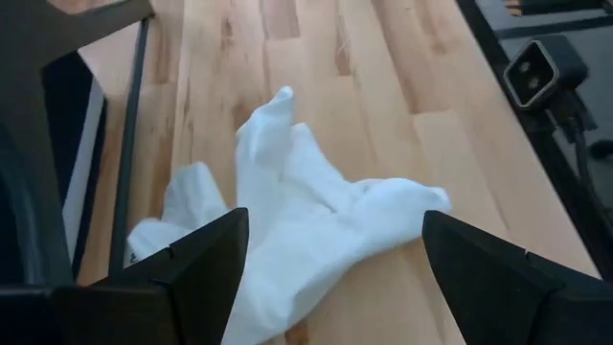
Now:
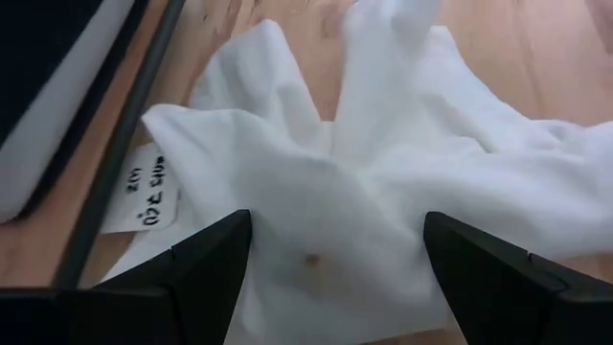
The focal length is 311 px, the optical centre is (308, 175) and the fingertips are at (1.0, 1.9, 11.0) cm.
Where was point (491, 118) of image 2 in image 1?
[331, 189]
